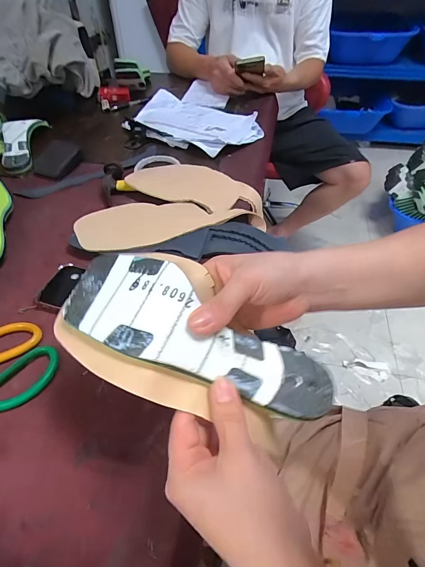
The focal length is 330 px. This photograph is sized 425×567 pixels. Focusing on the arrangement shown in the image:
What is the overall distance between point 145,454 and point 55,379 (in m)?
0.118

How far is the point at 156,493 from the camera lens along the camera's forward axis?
0.287 m

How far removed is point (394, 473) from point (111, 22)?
8.975 ft

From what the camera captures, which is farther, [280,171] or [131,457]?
[280,171]

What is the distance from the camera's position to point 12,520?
0.269 metres

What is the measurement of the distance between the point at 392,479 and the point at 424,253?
0.207 meters

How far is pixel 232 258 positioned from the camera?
27.5 cm

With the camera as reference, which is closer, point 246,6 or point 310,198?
point 246,6

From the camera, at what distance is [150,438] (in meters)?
0.313

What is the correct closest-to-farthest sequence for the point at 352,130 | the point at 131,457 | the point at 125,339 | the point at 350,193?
the point at 125,339
the point at 131,457
the point at 350,193
the point at 352,130

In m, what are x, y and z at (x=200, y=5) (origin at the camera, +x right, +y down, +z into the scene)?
(-0.038, -0.867, 1.023)

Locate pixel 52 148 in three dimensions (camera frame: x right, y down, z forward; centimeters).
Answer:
(-36.9, -31.0, 75.4)

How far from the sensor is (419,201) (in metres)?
1.340

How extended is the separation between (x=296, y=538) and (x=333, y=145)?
48.85 inches

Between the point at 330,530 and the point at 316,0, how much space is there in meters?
1.355

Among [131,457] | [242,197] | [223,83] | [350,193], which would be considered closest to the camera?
[131,457]

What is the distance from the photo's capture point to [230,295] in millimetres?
245

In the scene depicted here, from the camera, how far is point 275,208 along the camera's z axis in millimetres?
1589

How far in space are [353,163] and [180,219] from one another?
32.44 inches

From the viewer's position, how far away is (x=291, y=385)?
0.260 m

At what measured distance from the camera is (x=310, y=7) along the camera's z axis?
3.394 ft

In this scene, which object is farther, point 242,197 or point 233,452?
point 242,197

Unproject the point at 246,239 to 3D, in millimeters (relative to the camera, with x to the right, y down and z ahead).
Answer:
(54, -69, 516)
